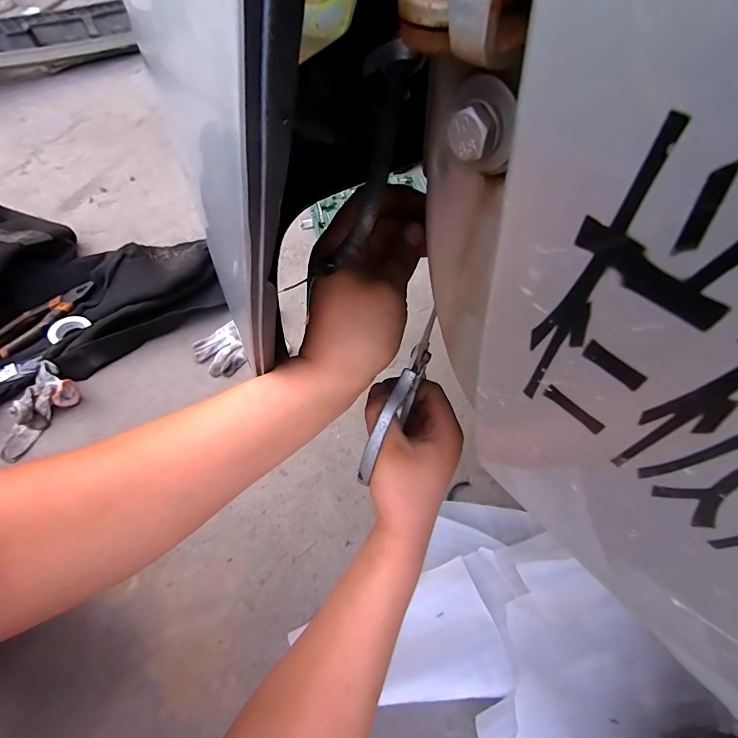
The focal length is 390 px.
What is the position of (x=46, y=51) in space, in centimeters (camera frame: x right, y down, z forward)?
(-102.1, -99.7, 135.4)

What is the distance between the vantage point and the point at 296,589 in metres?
0.56

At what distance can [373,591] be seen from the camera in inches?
11.38

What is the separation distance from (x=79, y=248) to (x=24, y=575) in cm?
90.9

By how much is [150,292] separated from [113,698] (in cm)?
65.7

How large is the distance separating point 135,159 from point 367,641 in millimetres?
1321

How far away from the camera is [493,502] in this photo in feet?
2.04

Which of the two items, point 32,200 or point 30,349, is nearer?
point 30,349

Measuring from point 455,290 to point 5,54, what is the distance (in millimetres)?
1844

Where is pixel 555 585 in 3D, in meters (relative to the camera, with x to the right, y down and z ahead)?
(0.248, 0.290, 0.484)

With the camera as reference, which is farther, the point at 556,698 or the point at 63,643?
the point at 63,643

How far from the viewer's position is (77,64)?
1.43 meters

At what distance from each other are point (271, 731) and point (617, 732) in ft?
1.67

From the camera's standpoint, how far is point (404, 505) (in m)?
0.31

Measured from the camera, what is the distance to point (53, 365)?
716mm

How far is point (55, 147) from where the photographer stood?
1174mm

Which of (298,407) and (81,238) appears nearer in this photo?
(298,407)

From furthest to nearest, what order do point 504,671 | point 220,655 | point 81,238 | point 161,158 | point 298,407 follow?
point 161,158, point 81,238, point 220,655, point 504,671, point 298,407

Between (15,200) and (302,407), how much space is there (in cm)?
122.8

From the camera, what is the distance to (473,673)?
1.539 feet

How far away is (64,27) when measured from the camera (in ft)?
4.85

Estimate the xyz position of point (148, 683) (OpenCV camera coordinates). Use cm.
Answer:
(-29.6, 42.8, 50.9)

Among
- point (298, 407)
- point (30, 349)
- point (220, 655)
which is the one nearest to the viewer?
point (298, 407)
